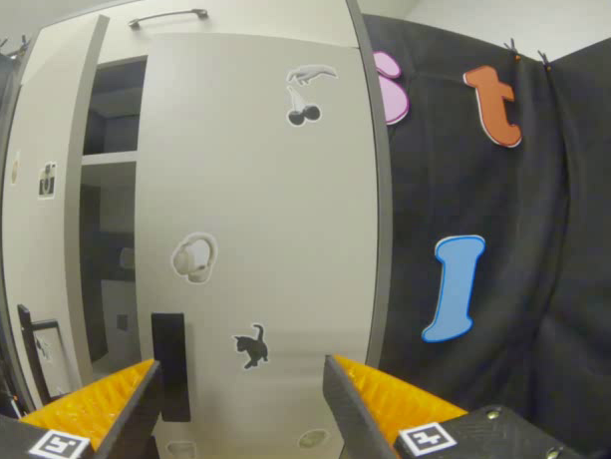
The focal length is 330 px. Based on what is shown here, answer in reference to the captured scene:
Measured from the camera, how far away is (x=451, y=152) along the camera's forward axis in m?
0.686

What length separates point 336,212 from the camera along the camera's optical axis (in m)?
0.316

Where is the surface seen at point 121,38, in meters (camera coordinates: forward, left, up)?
(0.314, 0.239, 0.311)

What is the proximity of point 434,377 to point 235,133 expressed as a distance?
83.0 centimetres

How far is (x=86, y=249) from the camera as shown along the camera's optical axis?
528 millimetres

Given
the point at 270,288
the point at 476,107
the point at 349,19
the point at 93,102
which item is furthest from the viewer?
the point at 476,107

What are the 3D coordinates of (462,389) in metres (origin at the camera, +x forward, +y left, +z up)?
(0.730, -0.483, -0.503)

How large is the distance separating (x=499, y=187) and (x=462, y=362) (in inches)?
20.33

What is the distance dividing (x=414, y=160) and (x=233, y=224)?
53.9 centimetres

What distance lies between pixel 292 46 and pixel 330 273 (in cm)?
28.2

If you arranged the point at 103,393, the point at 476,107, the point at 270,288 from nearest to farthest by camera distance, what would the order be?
the point at 103,393 → the point at 270,288 → the point at 476,107

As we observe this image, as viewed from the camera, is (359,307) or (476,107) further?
(476,107)

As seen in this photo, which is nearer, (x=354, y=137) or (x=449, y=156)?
(x=354, y=137)

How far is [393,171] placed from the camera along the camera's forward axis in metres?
0.690

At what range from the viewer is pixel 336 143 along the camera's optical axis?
31.6cm

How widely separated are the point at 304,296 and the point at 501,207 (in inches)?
25.40

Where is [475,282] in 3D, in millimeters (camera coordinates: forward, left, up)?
(708, -434, -145)

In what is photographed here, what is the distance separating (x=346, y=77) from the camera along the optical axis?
0.322 m

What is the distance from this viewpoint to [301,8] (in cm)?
33.8

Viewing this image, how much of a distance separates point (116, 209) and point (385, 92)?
0.683m

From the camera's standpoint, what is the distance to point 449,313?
71.7 centimetres

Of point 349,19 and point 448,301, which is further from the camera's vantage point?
point 448,301

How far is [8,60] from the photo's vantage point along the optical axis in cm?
45.4
